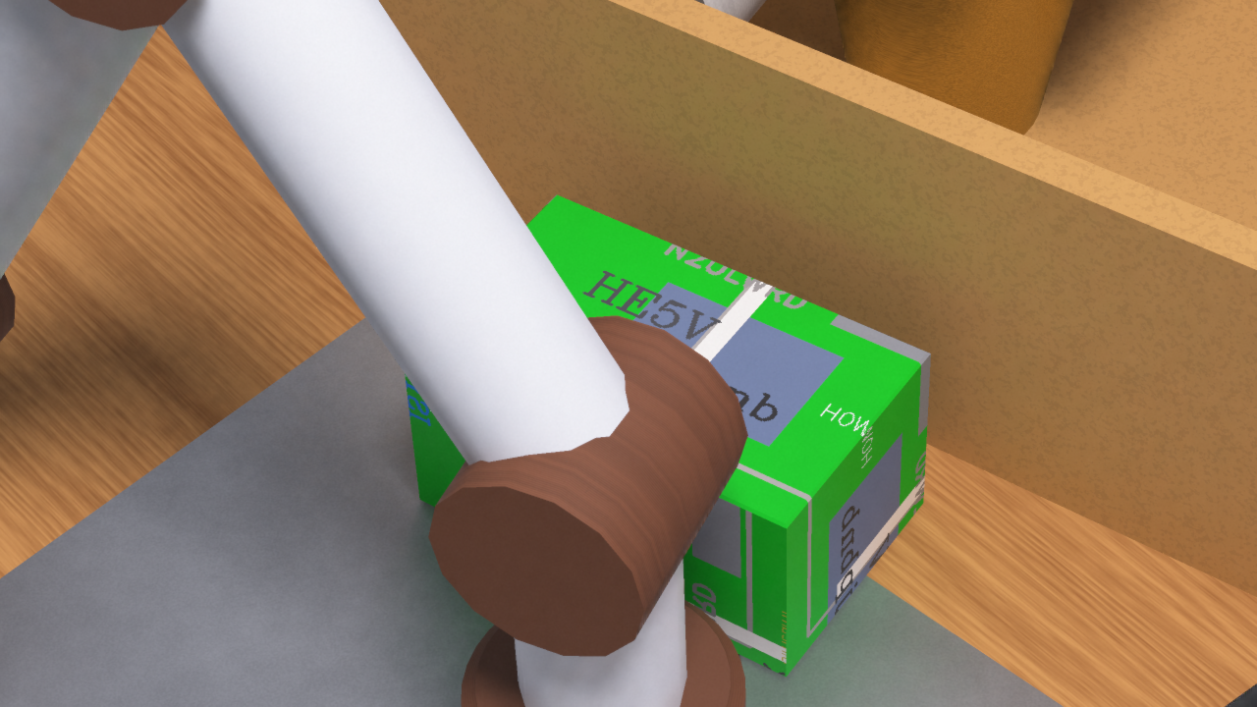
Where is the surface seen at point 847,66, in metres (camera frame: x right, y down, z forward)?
(0.061, -0.080, 0.867)

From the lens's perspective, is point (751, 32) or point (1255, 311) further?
point (751, 32)

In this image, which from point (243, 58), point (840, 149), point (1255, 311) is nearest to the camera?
point (243, 58)

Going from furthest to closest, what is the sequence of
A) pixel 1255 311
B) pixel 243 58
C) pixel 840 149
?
pixel 840 149 → pixel 1255 311 → pixel 243 58

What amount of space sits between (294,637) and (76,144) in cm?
18.2

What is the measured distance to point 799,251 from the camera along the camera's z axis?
909 millimetres

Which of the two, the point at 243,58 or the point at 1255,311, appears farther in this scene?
the point at 1255,311

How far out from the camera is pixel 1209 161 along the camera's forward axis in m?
1.008

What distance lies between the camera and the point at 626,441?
29.35 inches

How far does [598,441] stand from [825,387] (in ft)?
0.430

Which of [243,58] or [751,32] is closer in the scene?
[243,58]

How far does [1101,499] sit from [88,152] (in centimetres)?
36.0

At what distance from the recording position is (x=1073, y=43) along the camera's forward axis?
41.43 inches

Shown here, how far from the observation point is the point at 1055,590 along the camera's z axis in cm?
88.7

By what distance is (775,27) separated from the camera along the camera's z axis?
1.064 m

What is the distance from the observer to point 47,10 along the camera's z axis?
70.6cm

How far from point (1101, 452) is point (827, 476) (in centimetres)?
9.4

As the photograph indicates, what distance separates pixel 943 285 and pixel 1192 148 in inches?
6.67

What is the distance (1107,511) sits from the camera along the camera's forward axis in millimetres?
898

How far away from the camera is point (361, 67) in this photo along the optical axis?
2.279 feet

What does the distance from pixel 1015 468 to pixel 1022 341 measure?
0.171 ft

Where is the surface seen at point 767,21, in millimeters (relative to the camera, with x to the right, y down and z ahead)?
(47, -113, 1066)

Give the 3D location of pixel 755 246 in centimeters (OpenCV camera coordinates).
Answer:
(3.7, -3.1, 92.0)
